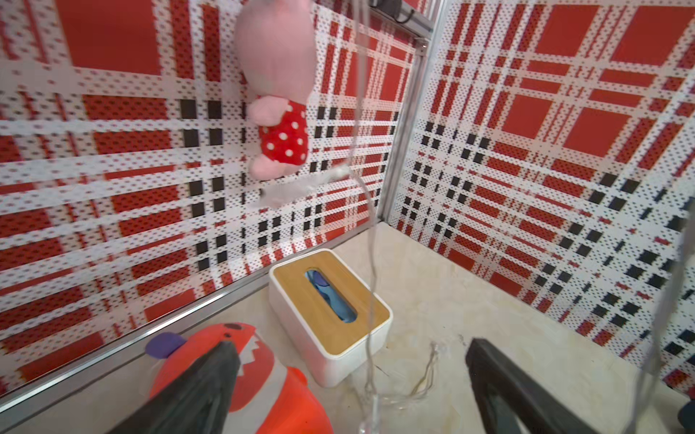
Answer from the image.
Estimate depth: the tissue box at 300,286.
A. 21.1 cm
B. 120.9 cm
C. 67.6 cm
D. 37.8 cm
D
How far back from the lens is the surface at 371,370?
A. 19.9 cm
B. 34.3 cm
B
Could you estimate how far the pink plush toy at 278,75 is from the camera?
A. 25.2 cm
B. 12.6 cm
A
Of the two, the surface at 263,387 and the surface at 178,255, which is closest to the camera?
A. the surface at 263,387
B. the surface at 178,255
A
Which one is deeper in the image, the surface at 181,14 or the surface at 295,341?
A. the surface at 295,341
B. the surface at 181,14
A
Based on this photo, what's the distance between the surface at 295,341 and the pink plush toy at 278,75?
A. 15.7 cm
B. 32.3 cm
B
The tissue box at 300,286 is how far from the surface at 371,370?
A. 15.1 cm
B. 7.8 cm
A
